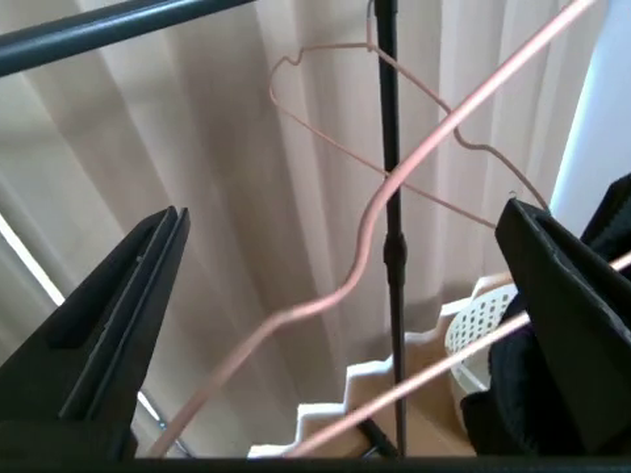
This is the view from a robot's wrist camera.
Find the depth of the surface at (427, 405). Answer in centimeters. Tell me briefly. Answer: The range from the camera to the surface at (427, 405) is 125.1 cm.
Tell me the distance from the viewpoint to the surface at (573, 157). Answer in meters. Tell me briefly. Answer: From the lens, the surface at (573, 157) is about 1.135 m away.
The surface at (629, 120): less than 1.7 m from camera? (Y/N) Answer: Y
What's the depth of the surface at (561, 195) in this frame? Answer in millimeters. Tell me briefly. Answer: The surface at (561, 195) sits 1215 mm from the camera.
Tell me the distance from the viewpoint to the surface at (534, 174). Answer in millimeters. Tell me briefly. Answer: The surface at (534, 174) sits 1128 mm from the camera.
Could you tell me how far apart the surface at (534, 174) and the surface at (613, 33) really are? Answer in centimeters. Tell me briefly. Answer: The surface at (534, 174) and the surface at (613, 33) sit about 34.7 cm from each other.
